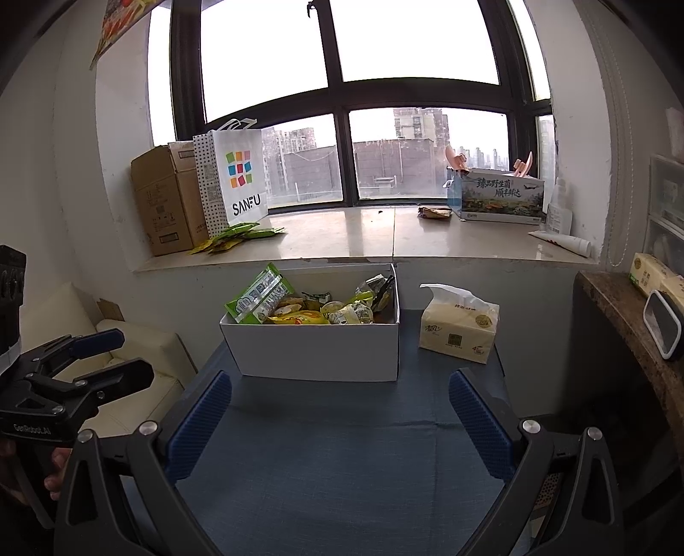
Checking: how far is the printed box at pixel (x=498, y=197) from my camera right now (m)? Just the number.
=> 0.662
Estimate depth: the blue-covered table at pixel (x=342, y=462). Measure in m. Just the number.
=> 0.297
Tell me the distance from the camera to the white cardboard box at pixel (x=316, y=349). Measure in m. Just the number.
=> 0.395
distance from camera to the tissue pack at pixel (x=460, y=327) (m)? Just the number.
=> 0.399
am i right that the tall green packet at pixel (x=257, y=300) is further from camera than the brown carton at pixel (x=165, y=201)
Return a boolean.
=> False
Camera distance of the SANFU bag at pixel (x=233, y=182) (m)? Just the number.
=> 0.857
